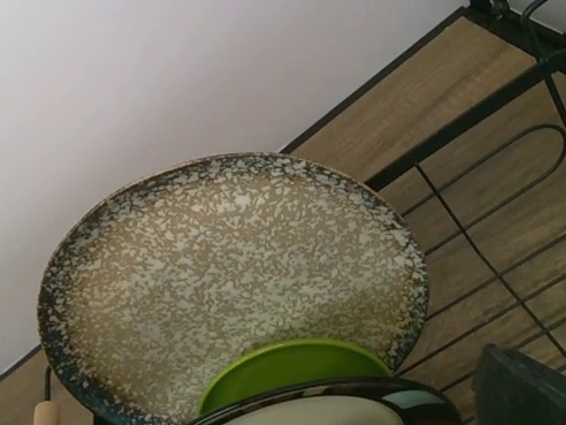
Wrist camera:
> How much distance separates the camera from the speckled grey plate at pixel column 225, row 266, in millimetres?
360mm.
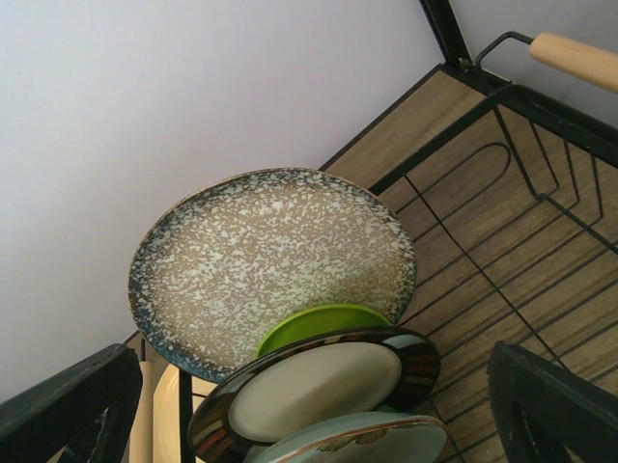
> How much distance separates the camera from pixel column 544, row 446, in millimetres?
78mm.
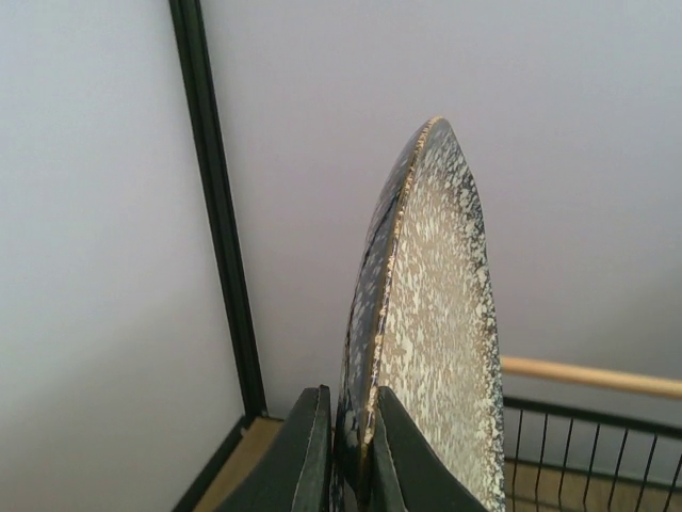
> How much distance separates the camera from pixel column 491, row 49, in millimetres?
463mm.
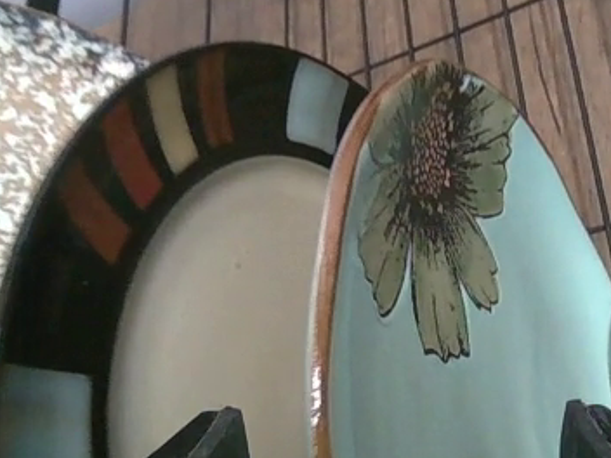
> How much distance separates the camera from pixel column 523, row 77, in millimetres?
318mm.
